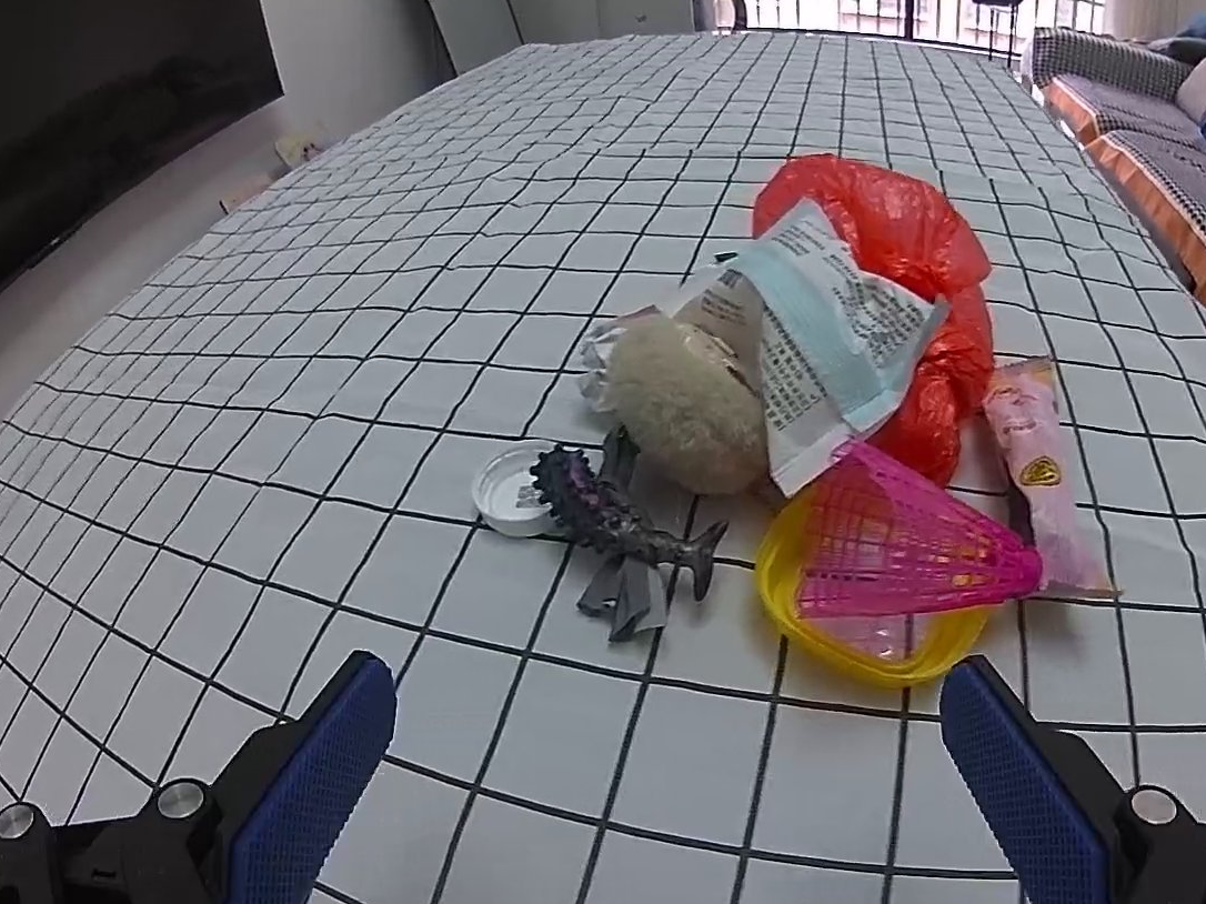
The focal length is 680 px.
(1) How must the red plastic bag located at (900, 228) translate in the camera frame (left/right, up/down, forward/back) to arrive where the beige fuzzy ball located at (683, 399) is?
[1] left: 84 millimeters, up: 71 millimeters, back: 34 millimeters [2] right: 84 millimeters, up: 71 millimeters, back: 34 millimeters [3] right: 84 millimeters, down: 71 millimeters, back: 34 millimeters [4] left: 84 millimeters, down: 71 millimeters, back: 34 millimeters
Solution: 4
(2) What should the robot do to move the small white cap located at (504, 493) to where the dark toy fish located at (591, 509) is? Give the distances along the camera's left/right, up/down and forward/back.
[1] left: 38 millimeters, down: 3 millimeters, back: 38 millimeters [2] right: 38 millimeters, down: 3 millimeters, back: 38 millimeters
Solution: 2
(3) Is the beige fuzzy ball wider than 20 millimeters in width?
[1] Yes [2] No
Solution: 1
